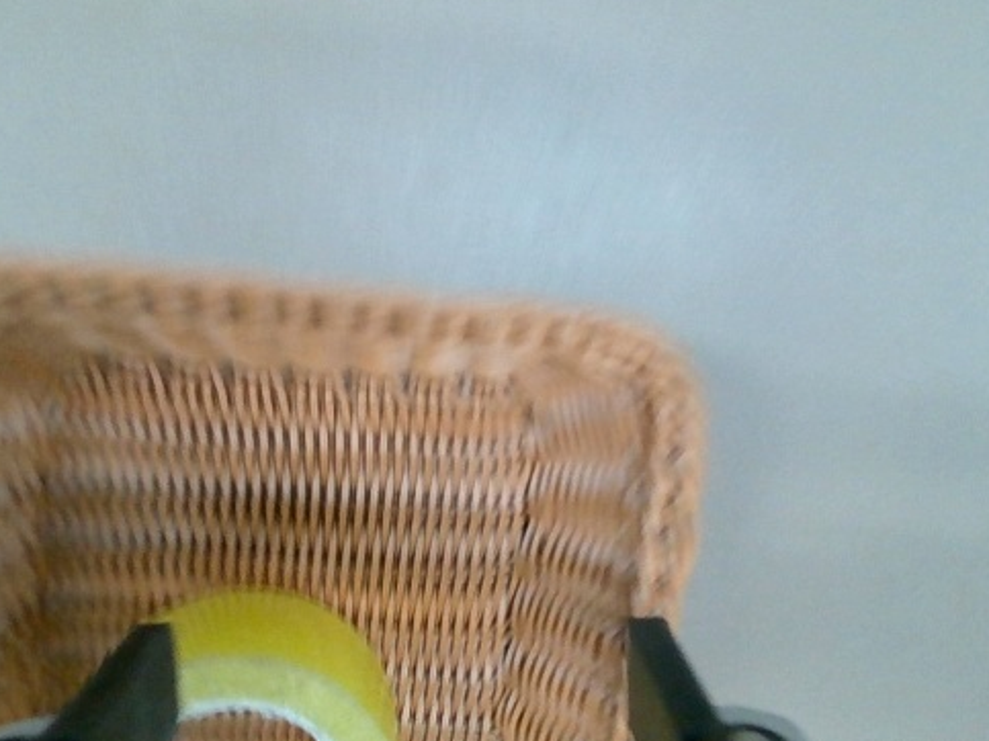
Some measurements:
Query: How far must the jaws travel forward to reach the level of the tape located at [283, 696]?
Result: 6.7 cm
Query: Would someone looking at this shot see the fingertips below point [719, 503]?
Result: yes
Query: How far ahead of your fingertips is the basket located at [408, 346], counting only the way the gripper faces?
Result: 7.9 cm
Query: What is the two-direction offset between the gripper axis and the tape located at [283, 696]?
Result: left 3.9 cm, down 5.2 cm
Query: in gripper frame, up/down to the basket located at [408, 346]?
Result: up 5.2 cm
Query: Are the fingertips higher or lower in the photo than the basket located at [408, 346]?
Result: lower
